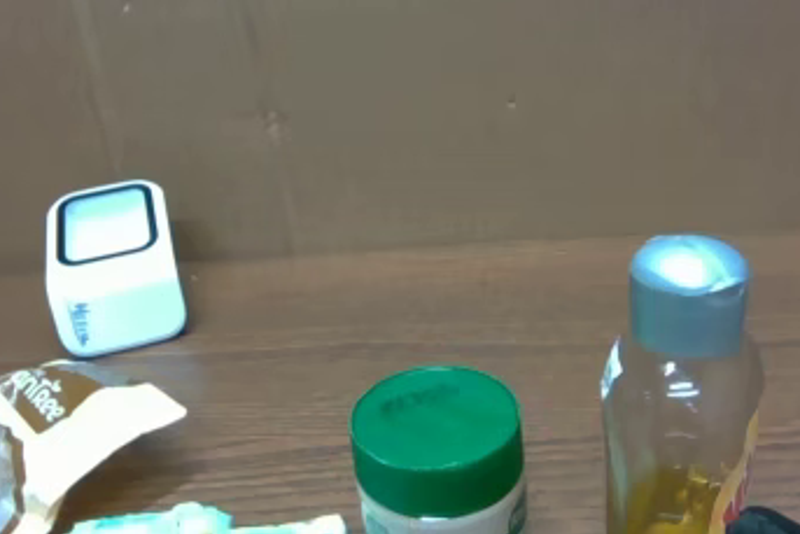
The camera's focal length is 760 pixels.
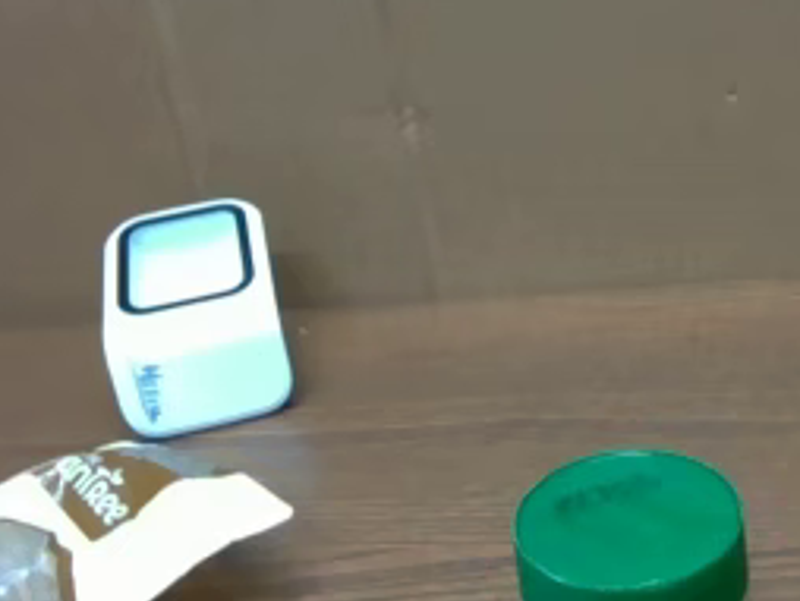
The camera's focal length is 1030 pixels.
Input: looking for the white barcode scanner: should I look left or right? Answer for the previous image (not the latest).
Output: left
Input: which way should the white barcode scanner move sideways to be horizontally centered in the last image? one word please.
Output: right
